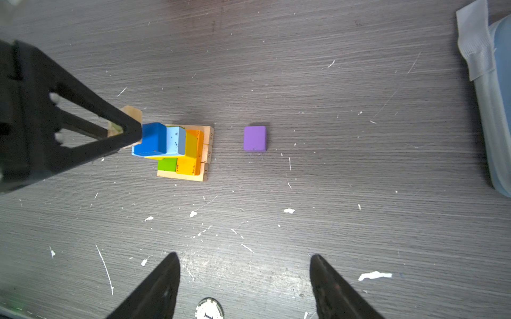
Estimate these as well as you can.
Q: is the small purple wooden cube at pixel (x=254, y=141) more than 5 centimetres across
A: No
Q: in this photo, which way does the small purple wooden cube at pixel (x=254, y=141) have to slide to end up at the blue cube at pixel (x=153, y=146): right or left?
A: Left
